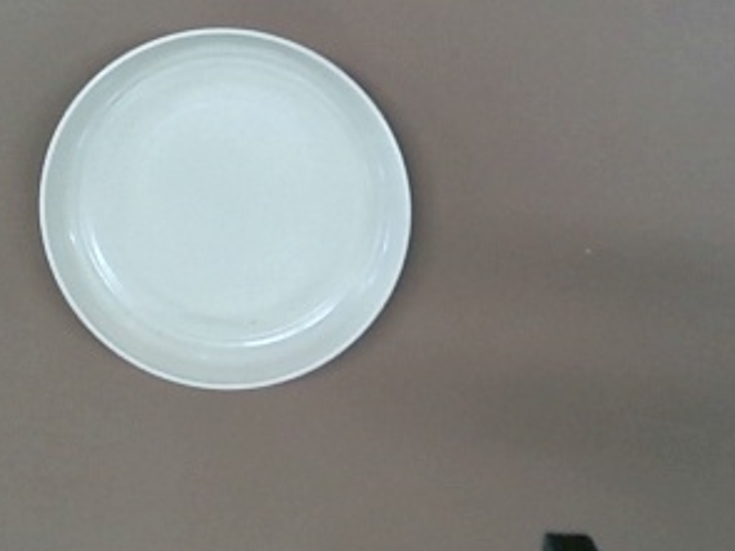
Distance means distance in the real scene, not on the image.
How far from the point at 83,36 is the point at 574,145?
276 millimetres

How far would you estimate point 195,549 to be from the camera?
0.598 metres

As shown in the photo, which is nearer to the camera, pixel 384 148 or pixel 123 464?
pixel 384 148

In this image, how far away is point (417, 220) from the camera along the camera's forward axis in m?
0.544

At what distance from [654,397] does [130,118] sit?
341mm

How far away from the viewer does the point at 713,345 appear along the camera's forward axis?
0.572 m

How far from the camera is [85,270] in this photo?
0.531 m

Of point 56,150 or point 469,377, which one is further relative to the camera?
point 469,377

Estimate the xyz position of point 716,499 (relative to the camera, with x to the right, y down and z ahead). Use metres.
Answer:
(0.210, 0.134, 0.599)

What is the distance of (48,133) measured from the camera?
1.715 feet

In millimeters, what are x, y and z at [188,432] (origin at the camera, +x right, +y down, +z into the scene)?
(-107, 92, 576)

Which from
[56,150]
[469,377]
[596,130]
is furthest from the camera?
[469,377]

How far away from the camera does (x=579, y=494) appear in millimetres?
595

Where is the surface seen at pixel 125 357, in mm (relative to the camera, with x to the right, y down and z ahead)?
(-136, 45, 540)

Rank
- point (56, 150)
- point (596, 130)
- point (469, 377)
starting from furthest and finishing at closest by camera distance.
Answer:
1. point (469, 377)
2. point (596, 130)
3. point (56, 150)

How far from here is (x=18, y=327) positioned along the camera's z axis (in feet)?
1.820

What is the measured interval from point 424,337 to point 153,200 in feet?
0.569

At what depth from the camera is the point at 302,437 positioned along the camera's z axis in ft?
1.901

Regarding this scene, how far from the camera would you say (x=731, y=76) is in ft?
1.732

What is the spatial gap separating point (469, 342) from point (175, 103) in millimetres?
216

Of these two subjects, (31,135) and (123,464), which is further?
(123,464)

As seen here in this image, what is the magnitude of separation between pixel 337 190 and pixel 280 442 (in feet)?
0.517

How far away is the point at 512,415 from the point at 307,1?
0.266 meters
